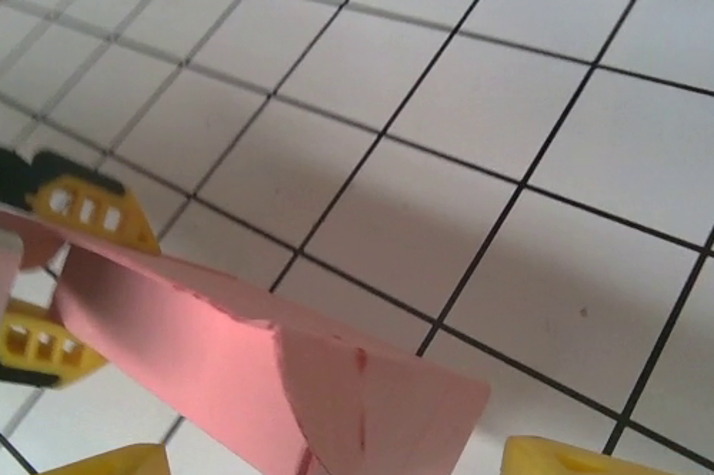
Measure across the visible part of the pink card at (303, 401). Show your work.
True span ≈ 17.7 cm
Opposite edges: (54, 296), (453, 465)
Apparent span = √((453 − 54)² + (465 − 296)²) = 433 px
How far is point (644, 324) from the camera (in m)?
0.281
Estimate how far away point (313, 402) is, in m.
0.134
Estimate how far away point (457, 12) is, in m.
0.412
